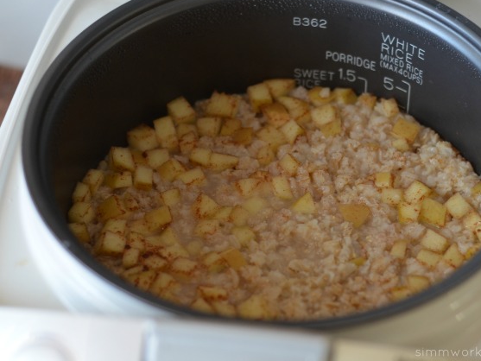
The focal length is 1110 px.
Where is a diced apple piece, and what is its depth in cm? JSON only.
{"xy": [166, 132], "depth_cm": 51.7}
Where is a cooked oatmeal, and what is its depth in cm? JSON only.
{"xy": [282, 204], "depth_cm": 49.3}
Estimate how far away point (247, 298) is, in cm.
45.1
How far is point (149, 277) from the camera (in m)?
0.453
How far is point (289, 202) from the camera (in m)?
0.493
